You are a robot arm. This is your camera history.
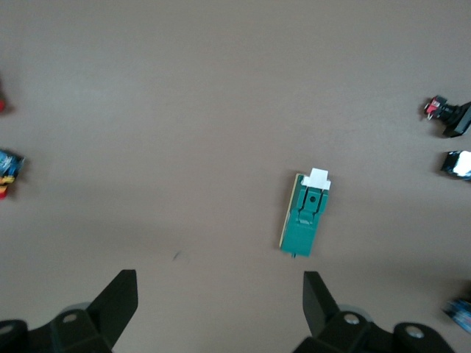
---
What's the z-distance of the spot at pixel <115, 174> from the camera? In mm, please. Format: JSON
{"result_mm": 450}
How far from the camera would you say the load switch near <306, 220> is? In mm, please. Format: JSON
{"result_mm": 416}
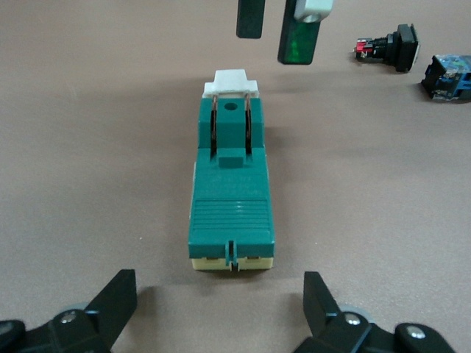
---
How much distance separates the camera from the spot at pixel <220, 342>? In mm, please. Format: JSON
{"result_mm": 135}
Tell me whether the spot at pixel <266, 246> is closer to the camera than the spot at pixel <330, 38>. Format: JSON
{"result": true}
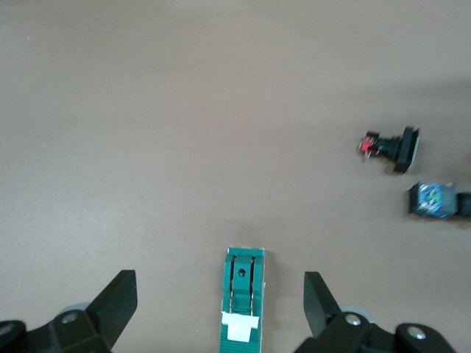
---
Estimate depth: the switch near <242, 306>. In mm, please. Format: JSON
{"result_mm": 304}
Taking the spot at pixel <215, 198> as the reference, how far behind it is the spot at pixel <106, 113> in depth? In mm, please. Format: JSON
{"result_mm": 70}
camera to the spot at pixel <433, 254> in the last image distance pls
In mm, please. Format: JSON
{"result_mm": 329}
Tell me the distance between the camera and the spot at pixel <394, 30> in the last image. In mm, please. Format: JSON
{"result_mm": 437}
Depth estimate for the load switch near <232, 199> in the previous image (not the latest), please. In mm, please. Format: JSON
{"result_mm": 156}
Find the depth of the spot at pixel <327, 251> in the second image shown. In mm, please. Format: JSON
{"result_mm": 168}
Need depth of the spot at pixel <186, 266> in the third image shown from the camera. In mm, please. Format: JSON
{"result_mm": 361}
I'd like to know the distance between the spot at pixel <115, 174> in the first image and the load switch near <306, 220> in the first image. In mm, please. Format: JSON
{"result_mm": 304}
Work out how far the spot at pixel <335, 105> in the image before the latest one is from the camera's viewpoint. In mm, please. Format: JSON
{"result_mm": 271}
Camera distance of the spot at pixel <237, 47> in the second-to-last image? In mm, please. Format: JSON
{"result_mm": 355}
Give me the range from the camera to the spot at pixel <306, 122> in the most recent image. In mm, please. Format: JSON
{"result_mm": 405}
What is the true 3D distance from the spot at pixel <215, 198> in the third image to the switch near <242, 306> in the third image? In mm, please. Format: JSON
{"result_mm": 141}
